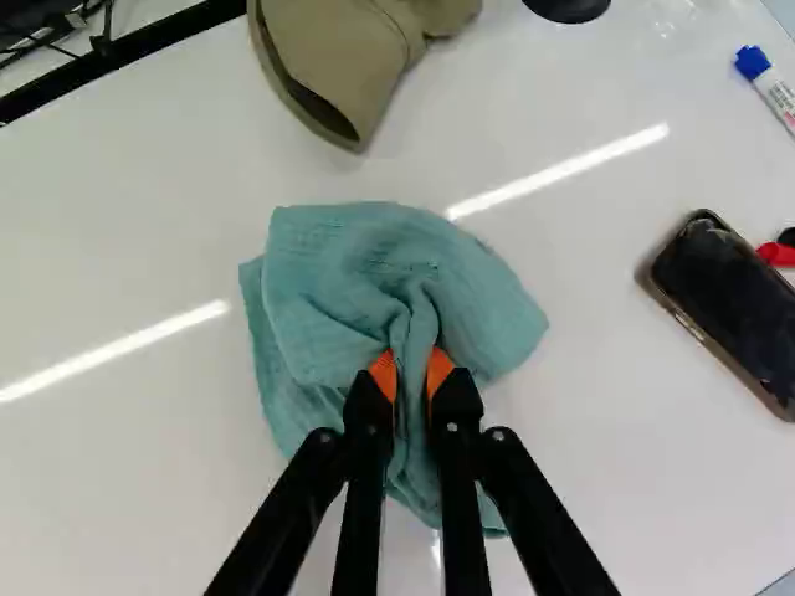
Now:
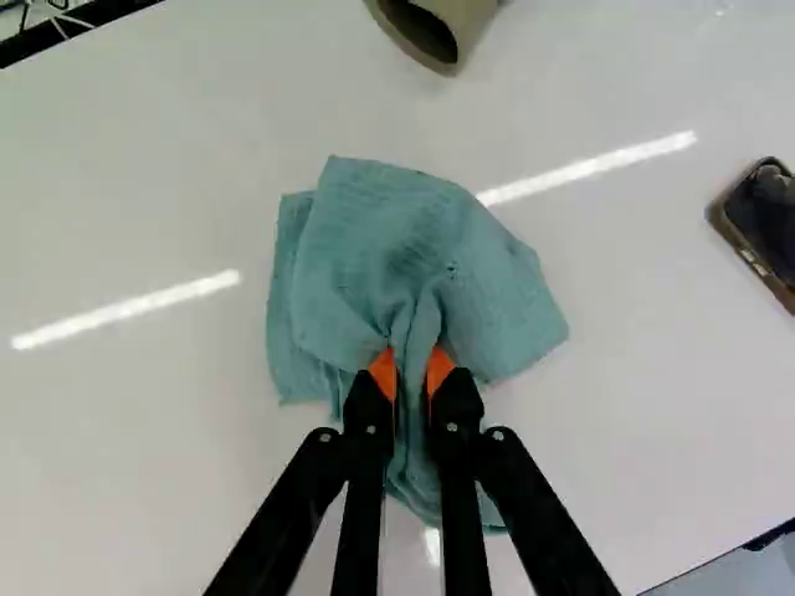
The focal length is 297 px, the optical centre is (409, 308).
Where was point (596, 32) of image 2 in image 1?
[508, 91]
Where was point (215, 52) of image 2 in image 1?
[120, 146]
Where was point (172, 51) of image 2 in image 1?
[77, 149]
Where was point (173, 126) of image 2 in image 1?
[80, 228]
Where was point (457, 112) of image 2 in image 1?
[368, 190]
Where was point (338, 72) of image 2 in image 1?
[245, 158]
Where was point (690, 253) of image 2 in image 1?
[618, 319]
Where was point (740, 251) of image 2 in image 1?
[672, 312]
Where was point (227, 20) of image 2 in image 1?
[131, 111]
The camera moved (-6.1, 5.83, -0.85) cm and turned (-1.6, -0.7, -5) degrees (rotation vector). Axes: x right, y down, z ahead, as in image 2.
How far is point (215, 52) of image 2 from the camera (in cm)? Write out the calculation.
Match in image 1: (120, 146)
Lens distortion: too large to triangulate
Estimated depth ≈ 25.3 cm
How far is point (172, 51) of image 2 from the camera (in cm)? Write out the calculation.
Match in image 1: (77, 149)
Lens distortion: too large to triangulate
Estimated depth ≈ 25.3 cm
